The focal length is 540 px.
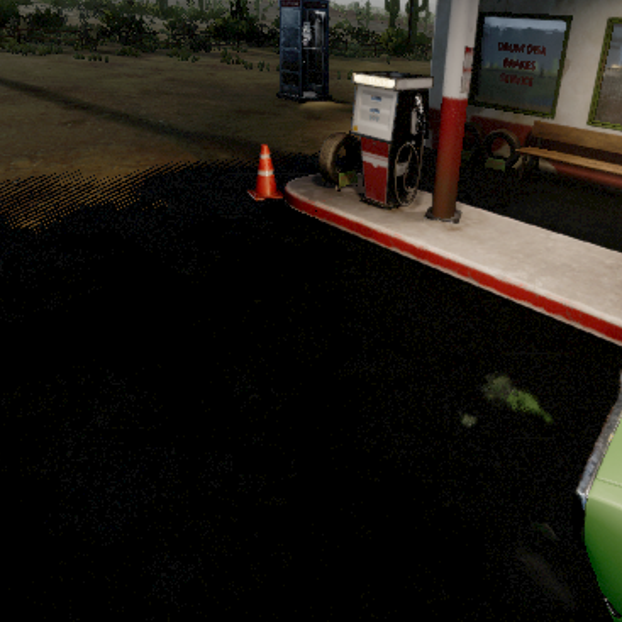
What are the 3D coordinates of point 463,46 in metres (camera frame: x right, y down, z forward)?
(1.57, -2.73, 5.13)

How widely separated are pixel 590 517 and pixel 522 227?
4.59 m

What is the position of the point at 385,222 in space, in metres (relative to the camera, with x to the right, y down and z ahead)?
(0.86, -1.02, 5.98)

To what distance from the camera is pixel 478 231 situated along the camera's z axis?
5770 mm

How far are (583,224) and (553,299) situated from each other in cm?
276

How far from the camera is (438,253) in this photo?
5309 millimetres

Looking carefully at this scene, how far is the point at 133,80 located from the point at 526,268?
619 inches

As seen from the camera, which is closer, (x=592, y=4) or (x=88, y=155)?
(x=592, y=4)

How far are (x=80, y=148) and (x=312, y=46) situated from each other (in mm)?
8474

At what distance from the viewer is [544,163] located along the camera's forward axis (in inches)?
338

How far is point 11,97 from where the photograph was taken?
13163 millimetres

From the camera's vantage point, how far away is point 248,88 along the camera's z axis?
55.1 ft

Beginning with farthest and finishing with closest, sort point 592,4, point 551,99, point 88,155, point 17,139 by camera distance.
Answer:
point 17,139 → point 88,155 → point 551,99 → point 592,4

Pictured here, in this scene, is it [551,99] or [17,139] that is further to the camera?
[17,139]

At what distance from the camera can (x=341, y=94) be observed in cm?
1697

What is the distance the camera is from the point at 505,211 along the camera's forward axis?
6997 millimetres

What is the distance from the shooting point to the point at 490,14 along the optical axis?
839 cm

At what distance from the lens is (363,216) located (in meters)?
6.17

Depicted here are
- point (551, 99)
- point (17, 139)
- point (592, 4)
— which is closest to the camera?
point (592, 4)

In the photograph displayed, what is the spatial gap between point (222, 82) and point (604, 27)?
1375 centimetres

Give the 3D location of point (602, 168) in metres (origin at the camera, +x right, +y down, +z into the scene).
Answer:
(4.30, -2.10, 7.27)

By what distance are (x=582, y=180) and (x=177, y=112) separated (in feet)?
29.5
